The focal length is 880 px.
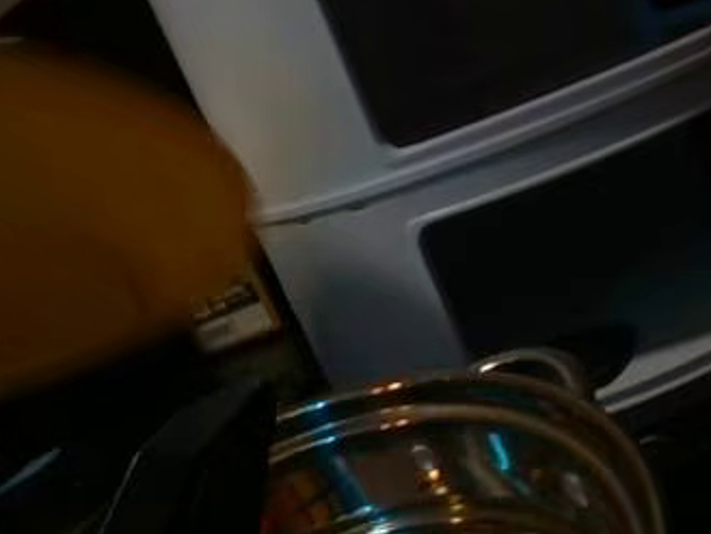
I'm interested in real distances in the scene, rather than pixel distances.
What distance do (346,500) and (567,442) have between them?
0.07m

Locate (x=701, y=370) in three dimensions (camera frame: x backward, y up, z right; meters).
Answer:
(-0.290, -0.036, 0.119)

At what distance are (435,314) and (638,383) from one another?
7.4 cm

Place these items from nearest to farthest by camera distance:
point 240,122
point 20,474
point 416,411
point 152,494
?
point 152,494 → point 416,411 → point 240,122 → point 20,474

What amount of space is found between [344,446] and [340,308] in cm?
9.2

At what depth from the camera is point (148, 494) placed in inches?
3.12

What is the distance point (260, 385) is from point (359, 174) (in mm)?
196

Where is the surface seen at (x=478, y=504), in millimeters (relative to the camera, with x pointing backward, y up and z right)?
(-226, -62, 32)

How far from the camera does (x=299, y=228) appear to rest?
32.4 cm

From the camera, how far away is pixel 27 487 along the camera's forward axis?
1.791 ft

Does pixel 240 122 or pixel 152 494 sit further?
pixel 240 122

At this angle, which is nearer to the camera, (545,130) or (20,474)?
(545,130)

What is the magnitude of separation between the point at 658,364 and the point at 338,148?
0.438 ft

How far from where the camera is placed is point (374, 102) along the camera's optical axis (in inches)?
11.31

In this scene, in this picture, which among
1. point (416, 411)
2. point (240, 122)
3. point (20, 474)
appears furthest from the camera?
point (20, 474)

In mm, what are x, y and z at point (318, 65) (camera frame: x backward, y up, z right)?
(-287, 65, -11)

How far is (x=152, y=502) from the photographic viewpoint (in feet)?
0.26

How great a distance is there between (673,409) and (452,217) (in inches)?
3.99

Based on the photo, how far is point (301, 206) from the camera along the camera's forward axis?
31.3 cm

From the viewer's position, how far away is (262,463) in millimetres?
97

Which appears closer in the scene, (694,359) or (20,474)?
(694,359)

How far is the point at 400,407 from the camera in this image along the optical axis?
0.773ft

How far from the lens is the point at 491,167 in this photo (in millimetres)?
275
